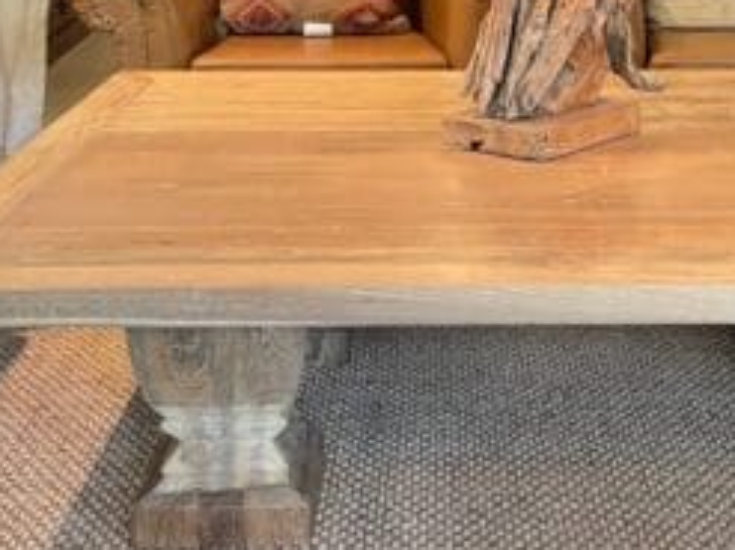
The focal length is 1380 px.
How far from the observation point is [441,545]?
5.77ft

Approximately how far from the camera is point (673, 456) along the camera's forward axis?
77.8 inches

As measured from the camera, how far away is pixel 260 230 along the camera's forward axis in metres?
1.55

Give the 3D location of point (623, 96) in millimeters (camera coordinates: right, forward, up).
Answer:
(383, 2030, 267)

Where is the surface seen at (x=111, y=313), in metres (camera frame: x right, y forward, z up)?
(-0.25, 1.40, -0.04)

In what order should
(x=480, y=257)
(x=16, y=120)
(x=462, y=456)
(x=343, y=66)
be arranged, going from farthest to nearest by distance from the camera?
1. (x=16, y=120)
2. (x=343, y=66)
3. (x=462, y=456)
4. (x=480, y=257)

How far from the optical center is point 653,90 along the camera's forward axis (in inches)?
85.4

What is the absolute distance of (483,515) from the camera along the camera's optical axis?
183 centimetres

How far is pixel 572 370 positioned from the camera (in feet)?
7.51

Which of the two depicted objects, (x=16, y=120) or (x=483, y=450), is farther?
(x=16, y=120)

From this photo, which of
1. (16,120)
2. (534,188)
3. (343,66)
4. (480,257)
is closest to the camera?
(480,257)

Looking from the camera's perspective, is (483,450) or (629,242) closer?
(629,242)

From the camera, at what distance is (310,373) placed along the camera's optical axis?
2291 millimetres

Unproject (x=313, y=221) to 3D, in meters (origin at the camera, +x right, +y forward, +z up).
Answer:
(-0.06, 1.58, 0.06)

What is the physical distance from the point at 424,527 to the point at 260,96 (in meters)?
0.80

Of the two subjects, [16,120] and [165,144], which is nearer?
[165,144]

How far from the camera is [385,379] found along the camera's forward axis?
2284mm

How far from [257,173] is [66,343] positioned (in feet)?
2.71

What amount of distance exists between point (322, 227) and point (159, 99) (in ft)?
2.56

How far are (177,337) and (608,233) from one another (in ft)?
1.73

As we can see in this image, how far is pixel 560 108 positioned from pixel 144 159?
0.57 metres

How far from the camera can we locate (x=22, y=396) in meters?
2.27

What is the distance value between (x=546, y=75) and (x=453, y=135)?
0.50 ft
